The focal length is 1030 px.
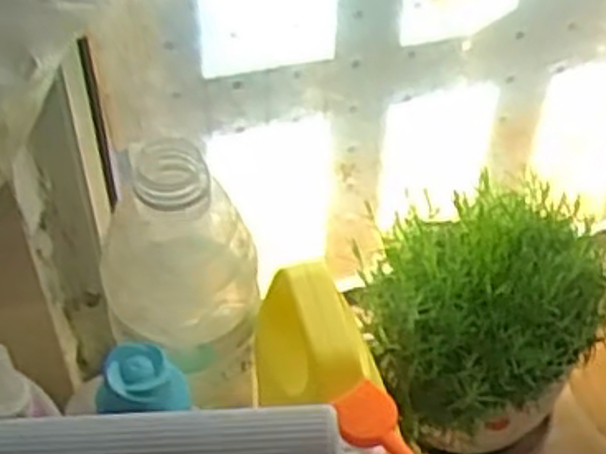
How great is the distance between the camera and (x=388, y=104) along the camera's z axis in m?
0.69

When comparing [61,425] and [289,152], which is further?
[289,152]

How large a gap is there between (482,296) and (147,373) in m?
0.22

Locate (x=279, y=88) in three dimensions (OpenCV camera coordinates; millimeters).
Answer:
(-14, -86, 649)

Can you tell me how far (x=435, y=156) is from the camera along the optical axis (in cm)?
73.8

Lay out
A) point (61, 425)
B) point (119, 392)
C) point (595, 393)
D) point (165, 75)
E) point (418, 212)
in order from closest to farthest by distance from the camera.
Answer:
point (61, 425) → point (119, 392) → point (165, 75) → point (418, 212) → point (595, 393)

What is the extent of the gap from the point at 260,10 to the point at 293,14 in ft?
0.07

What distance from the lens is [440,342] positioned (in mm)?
630

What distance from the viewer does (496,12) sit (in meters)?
0.66

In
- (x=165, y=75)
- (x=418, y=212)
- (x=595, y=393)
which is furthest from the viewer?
(x=595, y=393)

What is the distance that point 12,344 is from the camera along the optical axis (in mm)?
629

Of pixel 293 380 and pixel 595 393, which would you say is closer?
pixel 293 380

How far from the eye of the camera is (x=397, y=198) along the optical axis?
0.75m

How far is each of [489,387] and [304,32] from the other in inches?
9.51

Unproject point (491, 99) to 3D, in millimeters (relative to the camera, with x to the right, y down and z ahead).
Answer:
(131, -89, 710)

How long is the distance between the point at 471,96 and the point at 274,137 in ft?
0.45

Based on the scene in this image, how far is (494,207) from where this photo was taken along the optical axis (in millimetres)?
697

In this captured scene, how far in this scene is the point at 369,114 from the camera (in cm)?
68.8

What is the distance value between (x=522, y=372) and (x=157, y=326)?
257 mm

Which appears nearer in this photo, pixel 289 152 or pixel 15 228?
pixel 15 228

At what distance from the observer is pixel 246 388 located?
658mm

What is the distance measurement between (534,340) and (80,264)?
11.35 inches

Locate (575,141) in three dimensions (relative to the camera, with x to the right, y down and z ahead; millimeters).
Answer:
(205, -65, 762)
